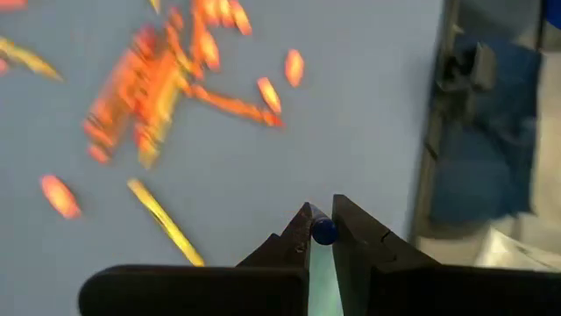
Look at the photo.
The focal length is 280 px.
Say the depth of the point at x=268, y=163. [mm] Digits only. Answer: 262
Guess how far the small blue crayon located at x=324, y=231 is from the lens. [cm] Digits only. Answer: 9.0
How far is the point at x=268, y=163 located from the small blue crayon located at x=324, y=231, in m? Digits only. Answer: 0.175
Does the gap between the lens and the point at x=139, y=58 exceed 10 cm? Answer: Yes.
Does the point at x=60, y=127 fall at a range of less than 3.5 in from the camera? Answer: No.
